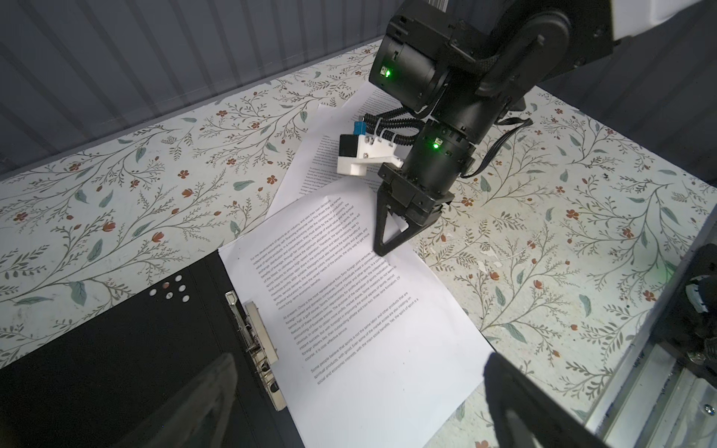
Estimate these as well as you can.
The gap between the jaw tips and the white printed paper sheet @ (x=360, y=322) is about 21.4 centimetres.
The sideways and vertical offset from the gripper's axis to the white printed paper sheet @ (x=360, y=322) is 0.5 centimetres right and 14.5 centimetres down.
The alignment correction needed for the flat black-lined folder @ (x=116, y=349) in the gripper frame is 26.6 centimetres left and 15.3 centimetres down.
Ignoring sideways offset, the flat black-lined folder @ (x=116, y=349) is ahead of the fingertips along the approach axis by 13.2 centimetres.
